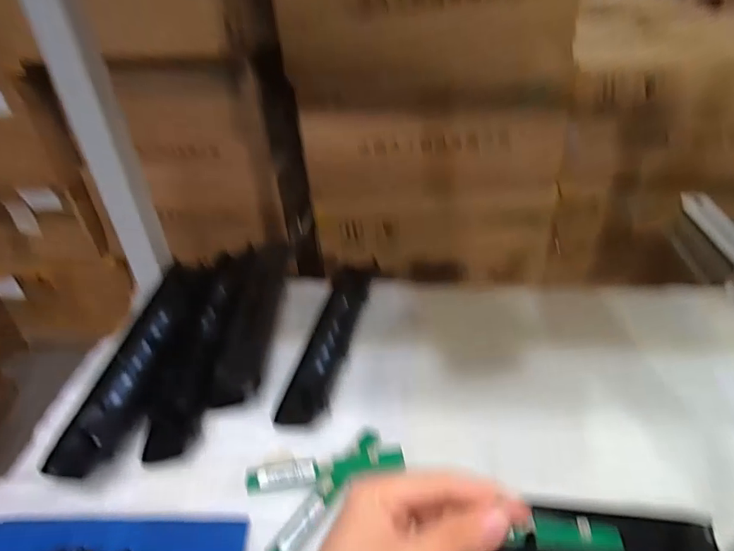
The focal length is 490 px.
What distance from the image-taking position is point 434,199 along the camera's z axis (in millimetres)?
1129

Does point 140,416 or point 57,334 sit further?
point 57,334

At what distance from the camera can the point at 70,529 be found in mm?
396

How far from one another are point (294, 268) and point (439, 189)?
541 mm

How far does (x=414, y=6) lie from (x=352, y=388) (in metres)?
0.71

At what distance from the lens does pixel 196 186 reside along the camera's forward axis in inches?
52.85

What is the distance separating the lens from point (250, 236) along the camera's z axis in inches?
56.97

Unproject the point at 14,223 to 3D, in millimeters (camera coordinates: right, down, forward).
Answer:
(-1033, -153, 1430)

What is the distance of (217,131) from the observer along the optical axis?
4.138ft

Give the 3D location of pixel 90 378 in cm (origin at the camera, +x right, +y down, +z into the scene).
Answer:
(-27.9, 10.4, 49.3)

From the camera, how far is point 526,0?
0.87m

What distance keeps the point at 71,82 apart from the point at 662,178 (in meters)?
1.11

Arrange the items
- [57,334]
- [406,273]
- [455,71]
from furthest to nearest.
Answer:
[57,334] > [406,273] > [455,71]

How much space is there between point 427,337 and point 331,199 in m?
0.62

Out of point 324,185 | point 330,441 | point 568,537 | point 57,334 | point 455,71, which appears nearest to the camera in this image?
point 568,537

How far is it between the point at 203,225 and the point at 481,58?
0.88m

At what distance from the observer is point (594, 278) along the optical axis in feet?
3.94

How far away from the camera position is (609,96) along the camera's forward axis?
98.5 centimetres

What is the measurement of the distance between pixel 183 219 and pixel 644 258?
1207mm

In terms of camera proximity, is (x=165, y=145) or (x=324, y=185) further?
(x=165, y=145)

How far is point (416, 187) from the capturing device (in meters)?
1.11

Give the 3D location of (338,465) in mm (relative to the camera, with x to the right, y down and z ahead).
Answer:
(-25, 166, 428)

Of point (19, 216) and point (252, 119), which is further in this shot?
point (19, 216)
